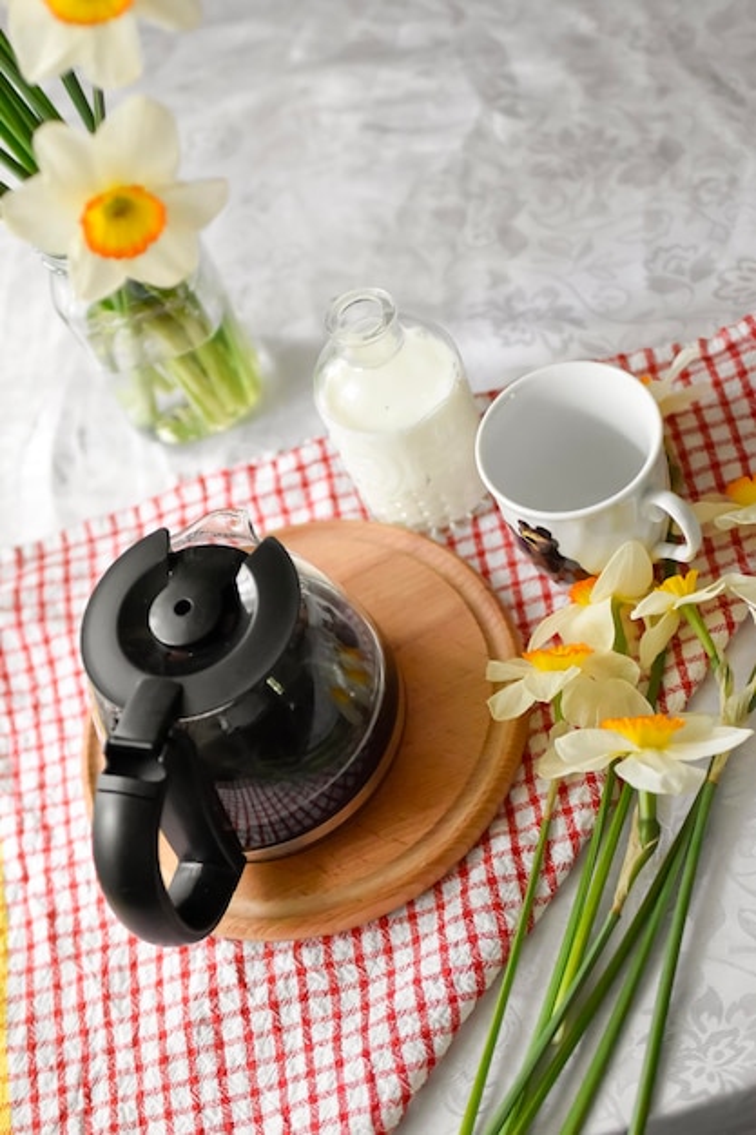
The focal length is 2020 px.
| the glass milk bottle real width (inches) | 2.9 |
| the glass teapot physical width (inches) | 5.3 |
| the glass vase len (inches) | 5.3 |
